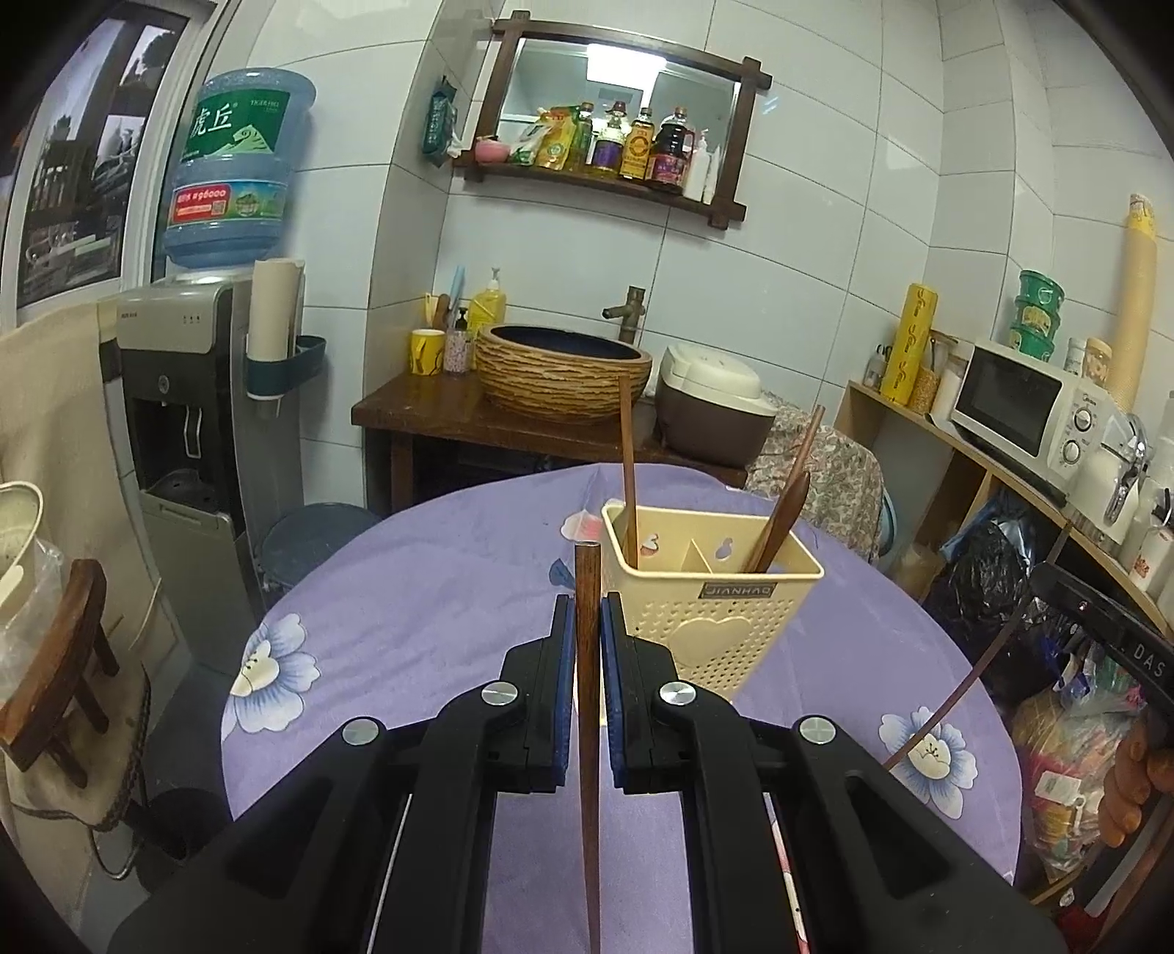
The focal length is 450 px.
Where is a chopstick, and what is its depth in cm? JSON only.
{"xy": [813, 425], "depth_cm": 31.7}
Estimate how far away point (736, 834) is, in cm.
4.6
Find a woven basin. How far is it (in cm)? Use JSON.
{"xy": [544, 372], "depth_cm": 79.4}
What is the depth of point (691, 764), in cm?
6.3
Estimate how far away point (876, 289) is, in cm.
109.7
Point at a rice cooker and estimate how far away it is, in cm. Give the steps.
Pixel: (715, 415)
Edge pixels: (656, 388), (771, 426)
Apparent size = √((771 − 656)² + (426 − 388)²) = 121 px
True size ≈ 22.9 cm
Distance = focal length × true size / apparent size = 450 × 22.9 / 121 = 85.2 cm
